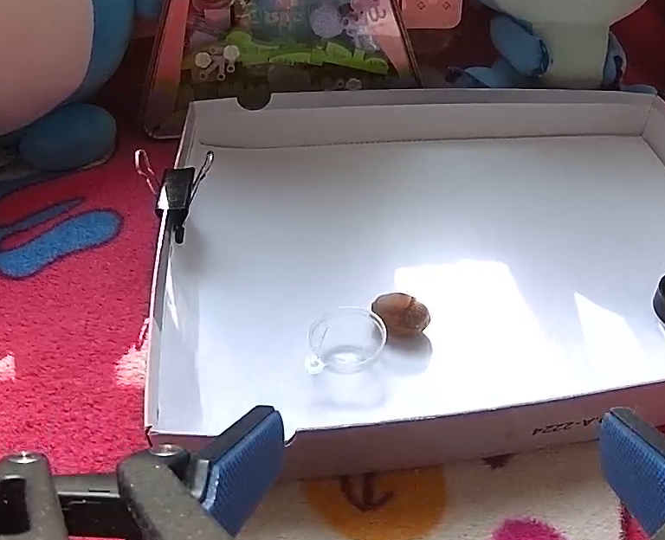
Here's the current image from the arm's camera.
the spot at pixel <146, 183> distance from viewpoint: 0.358 m.
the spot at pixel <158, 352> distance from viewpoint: 0.232 m.
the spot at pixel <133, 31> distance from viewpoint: 0.371 m.
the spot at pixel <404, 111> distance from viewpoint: 0.377 m.
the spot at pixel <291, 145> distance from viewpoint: 0.380 m.
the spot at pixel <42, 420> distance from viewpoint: 0.237 m.
